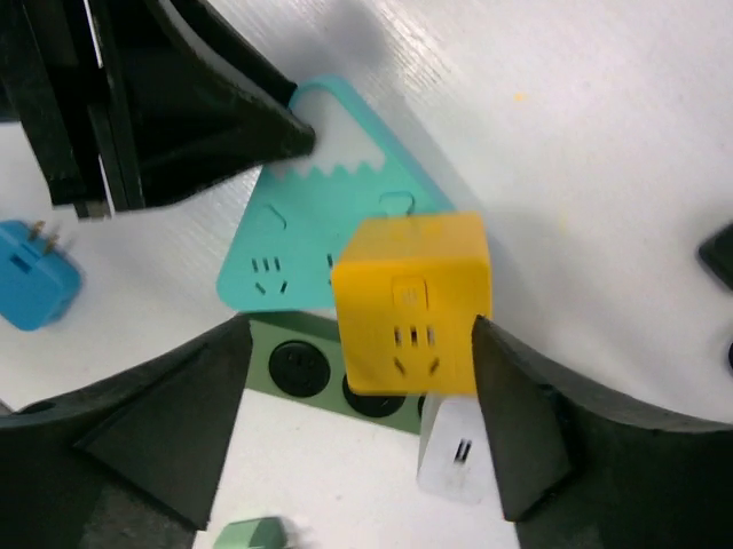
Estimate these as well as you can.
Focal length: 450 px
> Would the yellow cube at column 410, row 277 make it through a 3 centimeters-wide passage? Return a boolean.
False
> What's the depth to the blue plug at column 39, row 280 (centimetres)? Round it.
29 centimeters.
> In this image, which is closer: the yellow cube at column 410, row 277 or the socket block at column 296, row 365?
The yellow cube.
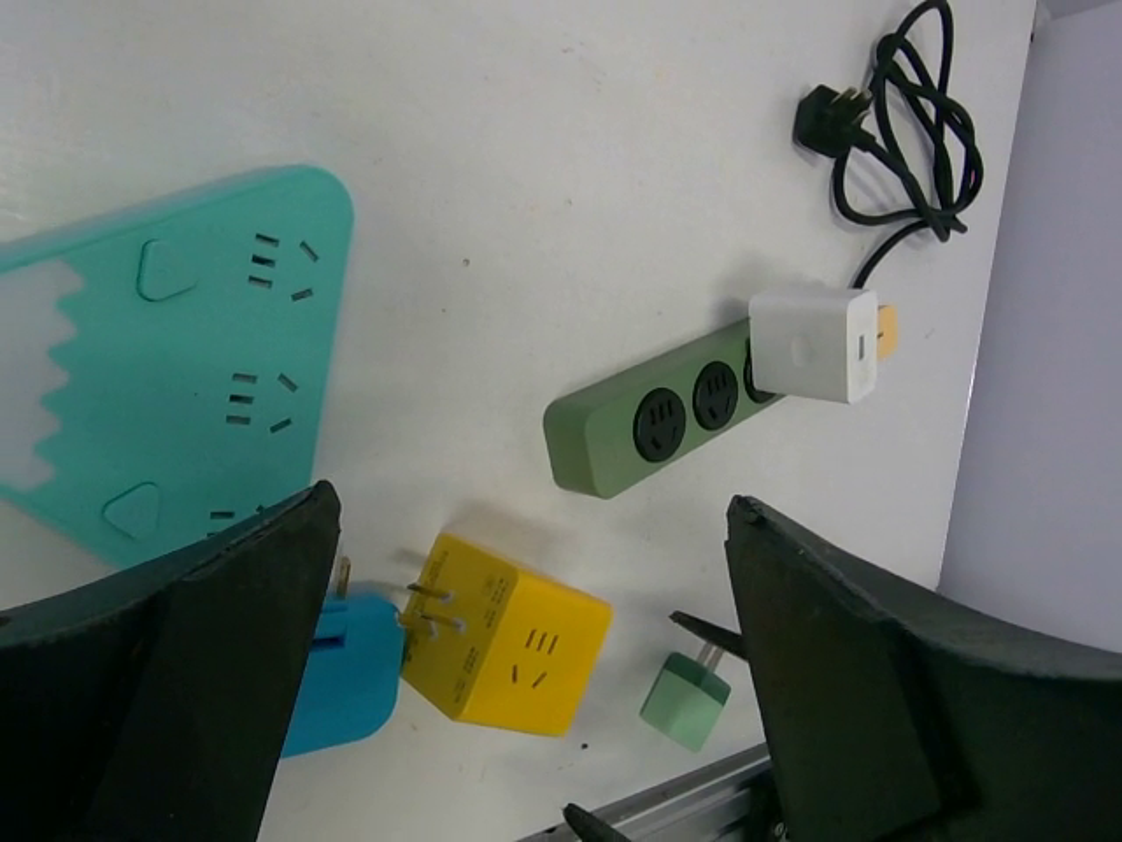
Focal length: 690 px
> Would the black plug at column 828, row 118 make it through a 2 centimeters-wide passage? Return a boolean.
False
> What's the depth to the black plug at column 828, row 118 (centimetres)? Round it.
41 centimeters.
